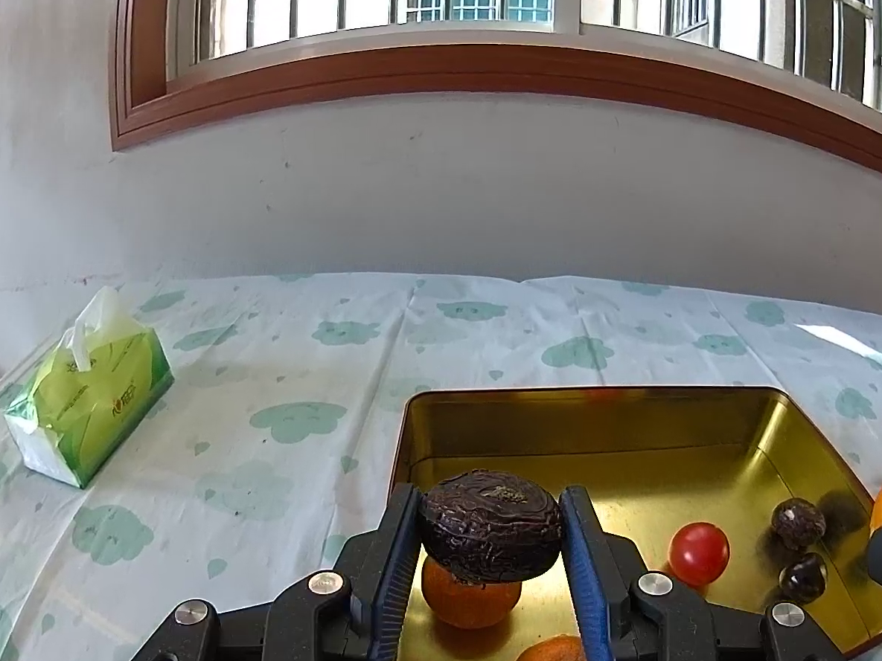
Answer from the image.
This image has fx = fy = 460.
[request] As a shutter curtain closes across the frame starting from the left, which is hidden last, the dark wrinkled passion fruit at pixel (492, 526) or the red tomato at pixel (699, 553)?
[reply] the red tomato
[request] In a horizontally flipped copy of this photo, which side would the red tomato at pixel (699, 553) be on compared with the dark wrinkled passion fruit at pixel (492, 526), right or left?
[reply] left
[request] If the true camera distance of the dark wrinkled passion fruit at pixel (492, 526) were mistakenly recorded as the distance of the red tomato at pixel (699, 553), would the recorded value for the red tomato at pixel (699, 553) be too high or too low?
[reply] too low
[request] If a hand at the photo's centre retreats from the gold tin tray at pixel (662, 459), does it go right or left?
[reply] left
